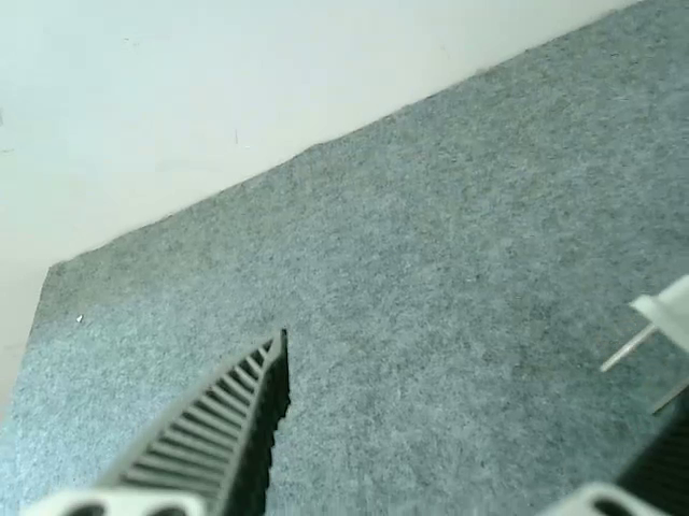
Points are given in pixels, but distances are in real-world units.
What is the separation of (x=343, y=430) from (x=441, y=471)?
0.074 meters

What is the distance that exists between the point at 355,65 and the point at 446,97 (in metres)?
0.093

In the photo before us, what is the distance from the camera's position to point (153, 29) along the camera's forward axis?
41.5 centimetres

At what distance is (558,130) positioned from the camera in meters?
0.393

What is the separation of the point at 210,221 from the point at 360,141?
188 millimetres

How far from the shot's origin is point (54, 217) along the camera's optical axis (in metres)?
0.553

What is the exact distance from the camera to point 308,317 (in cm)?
40.8

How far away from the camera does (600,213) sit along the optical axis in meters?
0.340

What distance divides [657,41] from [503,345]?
0.945 ft

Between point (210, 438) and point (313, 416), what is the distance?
0.283 meters

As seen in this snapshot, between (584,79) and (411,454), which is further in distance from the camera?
(584,79)

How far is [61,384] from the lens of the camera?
51.1 cm

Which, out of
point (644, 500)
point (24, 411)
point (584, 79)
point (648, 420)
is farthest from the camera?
point (24, 411)

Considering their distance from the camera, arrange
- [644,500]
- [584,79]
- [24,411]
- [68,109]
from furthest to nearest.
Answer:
[24,411] → [68,109] → [584,79] → [644,500]

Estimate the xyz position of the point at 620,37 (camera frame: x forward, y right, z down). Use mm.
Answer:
(415, 237, -190)

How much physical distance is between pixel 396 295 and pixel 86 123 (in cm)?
34.3

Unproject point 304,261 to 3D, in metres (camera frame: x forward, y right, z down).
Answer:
(0.444, -0.035, 0.002)

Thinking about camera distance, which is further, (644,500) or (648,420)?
(648,420)

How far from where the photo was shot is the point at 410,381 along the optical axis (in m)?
0.338

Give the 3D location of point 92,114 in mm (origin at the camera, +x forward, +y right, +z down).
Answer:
(466, -239, -138)

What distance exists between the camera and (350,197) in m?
0.461

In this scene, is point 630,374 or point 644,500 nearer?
point 644,500

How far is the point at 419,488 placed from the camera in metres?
0.300
